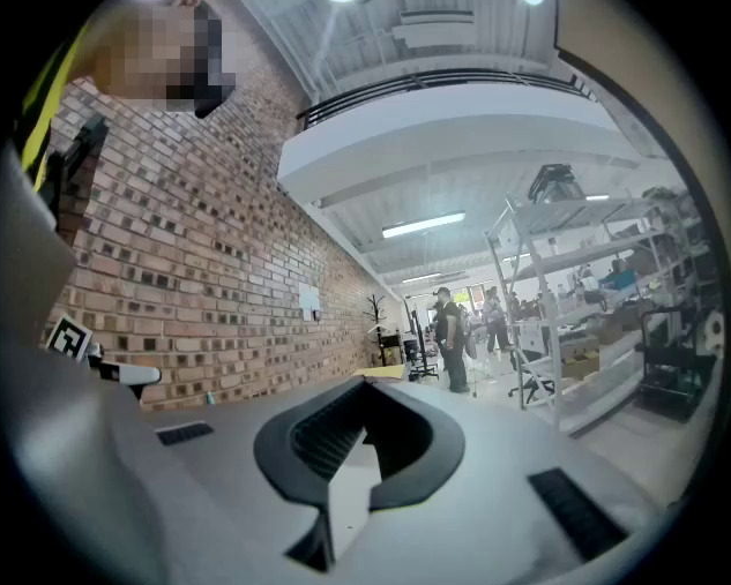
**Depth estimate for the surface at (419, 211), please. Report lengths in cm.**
approximately 248.4 cm

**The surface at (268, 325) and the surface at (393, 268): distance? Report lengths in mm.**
approximately 3319 mm

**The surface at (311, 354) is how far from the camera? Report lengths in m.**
approximately 1.323 m

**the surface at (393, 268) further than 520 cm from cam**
no

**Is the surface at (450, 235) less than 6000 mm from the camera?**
yes

